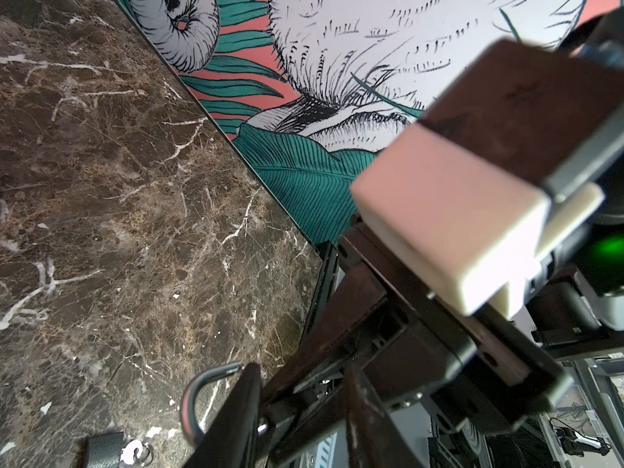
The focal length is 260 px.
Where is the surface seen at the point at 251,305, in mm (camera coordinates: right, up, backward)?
(-104, -112, -440)

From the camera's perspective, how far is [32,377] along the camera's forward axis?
220 mm

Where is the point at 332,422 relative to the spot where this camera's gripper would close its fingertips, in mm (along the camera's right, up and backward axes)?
(13, -20, -8)

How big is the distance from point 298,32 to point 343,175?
282 millimetres

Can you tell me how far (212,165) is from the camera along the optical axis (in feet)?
1.622

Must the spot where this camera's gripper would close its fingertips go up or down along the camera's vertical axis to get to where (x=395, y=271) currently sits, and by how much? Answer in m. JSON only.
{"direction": "up", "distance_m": 0.033}

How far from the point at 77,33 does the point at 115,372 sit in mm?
462

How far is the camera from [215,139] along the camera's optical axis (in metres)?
0.531

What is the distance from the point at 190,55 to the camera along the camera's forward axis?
21.71 inches

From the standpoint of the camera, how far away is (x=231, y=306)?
40.9cm

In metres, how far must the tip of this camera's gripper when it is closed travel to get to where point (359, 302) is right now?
0.040

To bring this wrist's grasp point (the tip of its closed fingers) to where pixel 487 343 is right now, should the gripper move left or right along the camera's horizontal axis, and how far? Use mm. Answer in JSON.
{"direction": "right", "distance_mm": 73}

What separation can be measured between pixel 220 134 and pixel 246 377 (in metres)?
0.554

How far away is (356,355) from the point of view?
0.134m

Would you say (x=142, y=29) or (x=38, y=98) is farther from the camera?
(x=142, y=29)

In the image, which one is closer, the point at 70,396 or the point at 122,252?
the point at 70,396

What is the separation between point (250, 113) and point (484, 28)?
455 mm

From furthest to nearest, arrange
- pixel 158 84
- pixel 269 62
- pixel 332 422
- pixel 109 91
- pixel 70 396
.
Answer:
pixel 269 62
pixel 158 84
pixel 109 91
pixel 70 396
pixel 332 422

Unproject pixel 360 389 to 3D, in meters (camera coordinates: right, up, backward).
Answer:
(0.014, -0.042, -0.079)

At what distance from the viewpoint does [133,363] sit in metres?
0.283

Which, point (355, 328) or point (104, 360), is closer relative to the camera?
point (355, 328)

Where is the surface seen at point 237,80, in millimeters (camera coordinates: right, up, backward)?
(-165, 315, -560)

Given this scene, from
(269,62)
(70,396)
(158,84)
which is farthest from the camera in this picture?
(269,62)

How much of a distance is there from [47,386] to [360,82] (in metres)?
0.595

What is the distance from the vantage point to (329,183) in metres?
0.641

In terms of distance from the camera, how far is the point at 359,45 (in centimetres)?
47.9

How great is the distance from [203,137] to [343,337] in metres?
0.503
